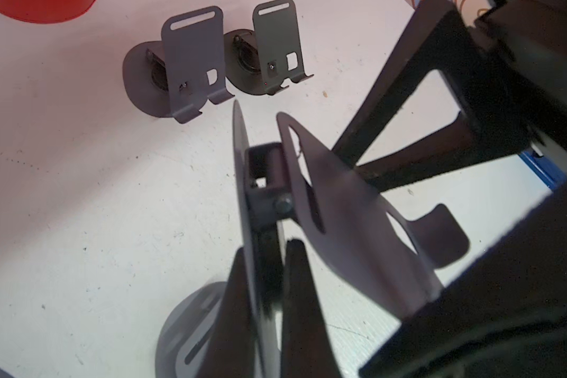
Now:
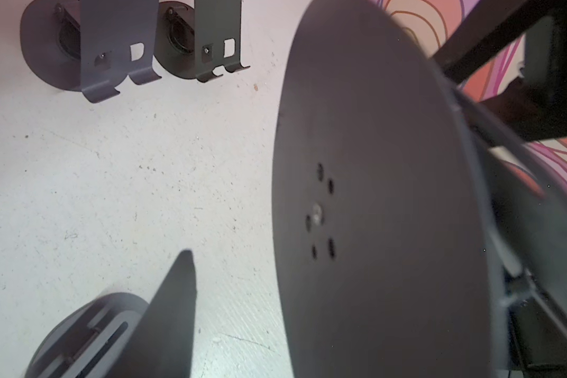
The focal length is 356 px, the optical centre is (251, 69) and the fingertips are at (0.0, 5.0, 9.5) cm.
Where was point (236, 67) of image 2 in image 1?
[300, 78]
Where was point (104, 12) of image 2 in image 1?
[181, 49]
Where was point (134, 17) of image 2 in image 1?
[205, 49]
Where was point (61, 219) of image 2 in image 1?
[170, 221]
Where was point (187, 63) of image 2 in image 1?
[257, 80]
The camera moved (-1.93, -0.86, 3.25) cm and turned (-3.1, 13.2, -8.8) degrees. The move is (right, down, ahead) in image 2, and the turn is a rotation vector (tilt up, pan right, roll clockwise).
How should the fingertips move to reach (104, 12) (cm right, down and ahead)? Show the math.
Same point in image 1: (181, 49)
Lens distortion: small
With the camera's turn undone = (181, 49) rotated by (3.1, -13.2, 8.8) degrees = (96, 9)
Parallax in x = 96 - 104 = -8 px, too small to triangulate
Depth by eye ≈ 23.0 cm
Right of the camera ≈ -9.5 cm
Down from the camera ≈ -3.4 cm
From the fingertips = (right, down, depth) - fingertips = (-9.5, -3.4, 23.0) - (0.0, 5.0, 9.5) = (-9.5, -8.4, 13.5) cm
If I closed now, would that point be between the fingertips? no
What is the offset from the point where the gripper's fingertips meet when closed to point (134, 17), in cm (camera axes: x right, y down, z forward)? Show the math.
Same point in image 1: (205, 49)
Lens distortion: small
With the camera's turn undone = (205, 49) rotated by (3.1, -13.2, 8.8) degrees = (123, 14)
Parallax in x = 123 - 134 = -11 px
Pixels from centre = 123 - 251 = -128 px
Depth = (focal length × move right - pixels from centre × move ahead) / parallax = (356 × (-1.93) - (-128) × 3.25) / (-11) = (-687.08 - (-416)) / (-11) = -271.08 / (-11) = 24.6 cm
Right of the camera ≈ -8.1 cm
Down from the camera ≈ -3.3 cm
From the fingertips = (right, down, depth) - fingertips = (-8.1, -3.3, 24.6) - (0.0, 5.0, 9.5) = (-8.1, -8.3, 15.1) cm
If I closed now, would that point be between the fingertips? no
